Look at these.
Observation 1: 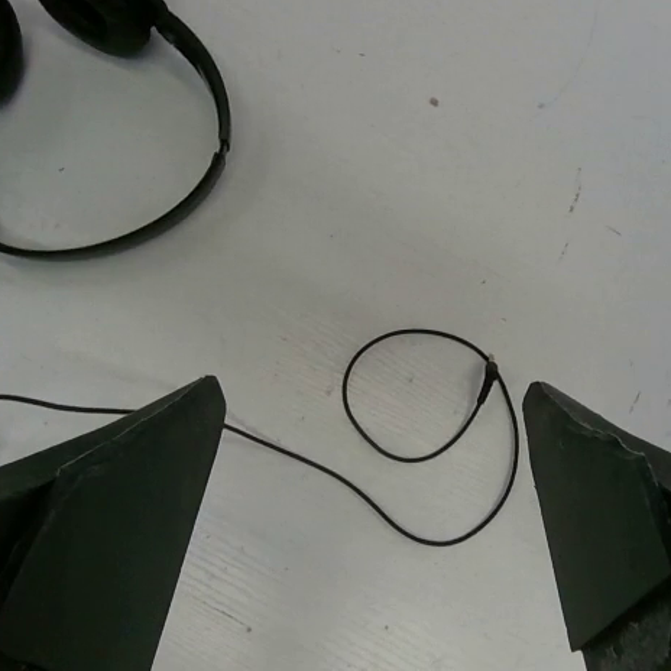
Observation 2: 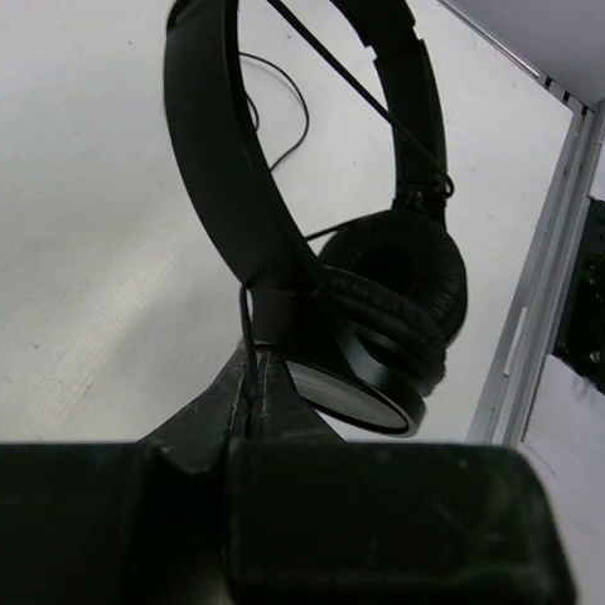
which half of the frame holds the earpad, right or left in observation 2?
Right
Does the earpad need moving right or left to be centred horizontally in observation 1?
Right
